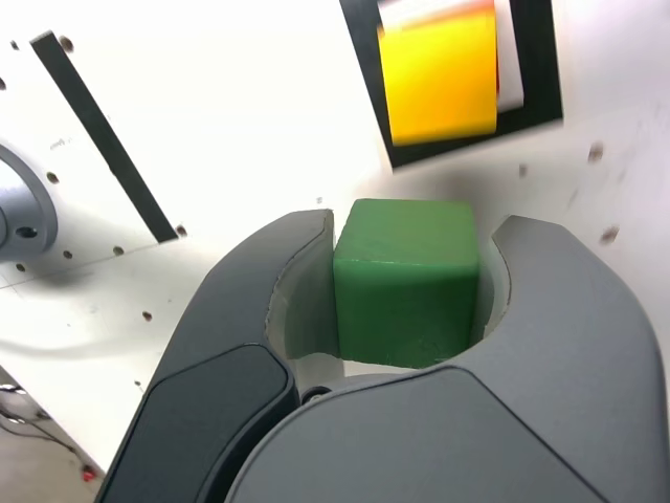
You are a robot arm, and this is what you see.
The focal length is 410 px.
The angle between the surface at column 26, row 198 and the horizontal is 31 degrees.
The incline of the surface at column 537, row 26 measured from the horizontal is 1 degree.
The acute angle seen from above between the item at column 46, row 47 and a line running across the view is 68 degrees.
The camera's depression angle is 58 degrees.
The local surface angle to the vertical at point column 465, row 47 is 86 degrees.
